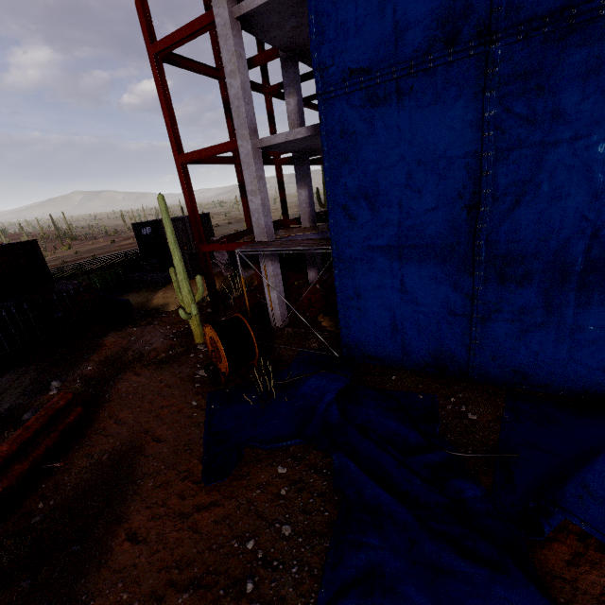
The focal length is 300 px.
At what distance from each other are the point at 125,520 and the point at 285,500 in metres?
3.30

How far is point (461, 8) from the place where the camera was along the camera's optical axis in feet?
19.9

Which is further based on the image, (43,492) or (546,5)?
(43,492)

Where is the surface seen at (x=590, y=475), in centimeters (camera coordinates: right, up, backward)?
(519, -311, -546)

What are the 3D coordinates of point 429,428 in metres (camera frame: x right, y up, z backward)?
(2.98, -2.95, -7.08)

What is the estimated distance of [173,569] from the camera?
17.0ft

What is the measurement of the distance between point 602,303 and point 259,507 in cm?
850

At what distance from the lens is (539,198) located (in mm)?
6527

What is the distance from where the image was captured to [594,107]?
5.67m

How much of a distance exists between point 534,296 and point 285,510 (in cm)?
735

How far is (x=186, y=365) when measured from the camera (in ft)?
38.9

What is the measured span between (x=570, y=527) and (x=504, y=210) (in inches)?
241

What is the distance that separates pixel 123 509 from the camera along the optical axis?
6379mm

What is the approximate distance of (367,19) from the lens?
686 cm

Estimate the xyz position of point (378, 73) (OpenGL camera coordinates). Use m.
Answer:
(1.79, 5.40, -7.13)

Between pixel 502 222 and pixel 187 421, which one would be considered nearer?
pixel 502 222

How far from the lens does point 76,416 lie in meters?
8.88

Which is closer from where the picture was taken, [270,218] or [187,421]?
[187,421]

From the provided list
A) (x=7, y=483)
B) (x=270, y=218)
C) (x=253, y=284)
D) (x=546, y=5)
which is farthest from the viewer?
(x=253, y=284)

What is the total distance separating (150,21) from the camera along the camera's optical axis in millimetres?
12078

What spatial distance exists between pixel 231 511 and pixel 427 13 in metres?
11.0

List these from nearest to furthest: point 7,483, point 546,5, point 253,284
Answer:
point 546,5
point 7,483
point 253,284

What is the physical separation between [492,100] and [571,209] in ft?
9.21
